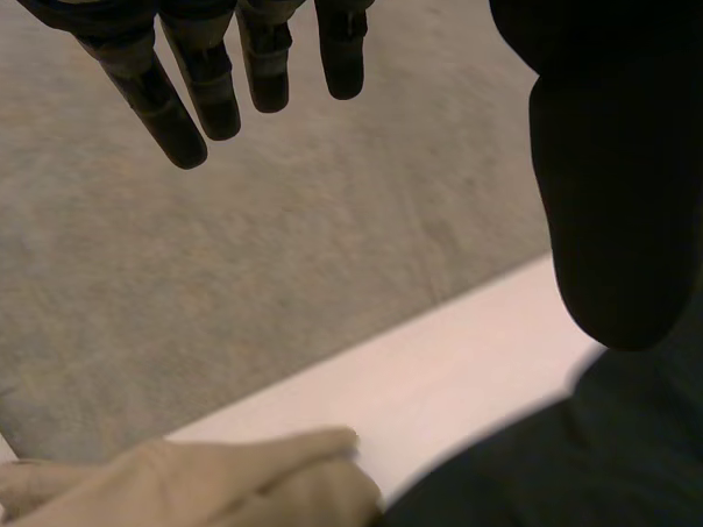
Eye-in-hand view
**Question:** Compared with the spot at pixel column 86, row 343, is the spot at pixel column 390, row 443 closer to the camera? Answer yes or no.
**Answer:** Yes.

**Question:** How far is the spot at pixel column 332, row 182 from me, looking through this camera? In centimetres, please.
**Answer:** 60.7 cm.

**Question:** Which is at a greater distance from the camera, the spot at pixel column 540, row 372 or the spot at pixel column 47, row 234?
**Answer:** The spot at pixel column 47, row 234.

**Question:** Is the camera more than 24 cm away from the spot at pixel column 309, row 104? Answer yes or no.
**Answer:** Yes.

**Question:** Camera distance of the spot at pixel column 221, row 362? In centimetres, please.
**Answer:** 60.9 cm.

